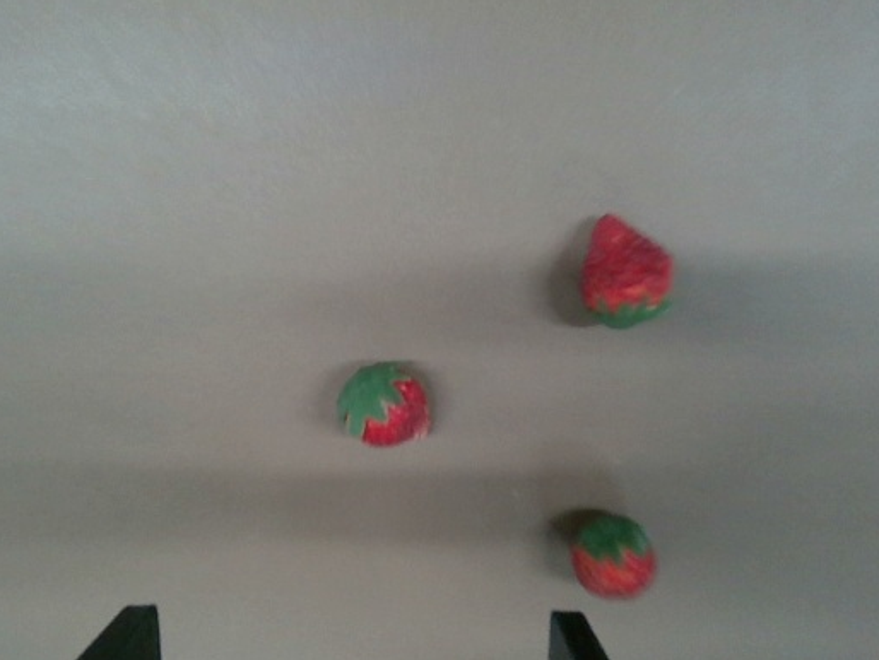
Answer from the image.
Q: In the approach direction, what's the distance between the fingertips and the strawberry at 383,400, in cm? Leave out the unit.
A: 7.9
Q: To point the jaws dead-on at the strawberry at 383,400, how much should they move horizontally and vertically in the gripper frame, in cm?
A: 0.4 to the right / 4.4 up
